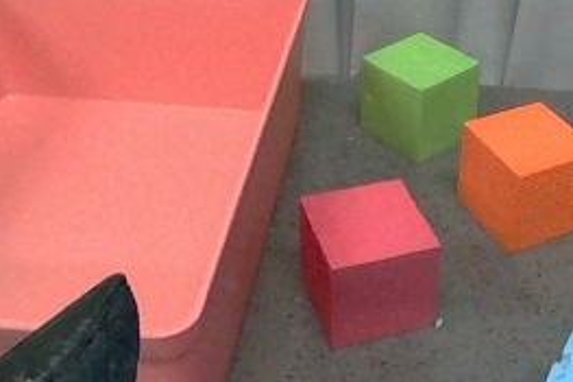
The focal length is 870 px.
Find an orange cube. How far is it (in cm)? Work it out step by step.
Pixel: (530, 164)
Endpoints: (508, 112), (550, 239)
Apparent size = √((550 - 508)² + (239 - 112)²) = 134 px
True size ≈ 8.3 cm
Depth = focal length × true size / apparent size = 870 × 8.3 / 134 = 53.9 cm
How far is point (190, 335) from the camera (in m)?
0.34
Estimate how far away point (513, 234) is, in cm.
53.0
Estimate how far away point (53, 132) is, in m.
0.62
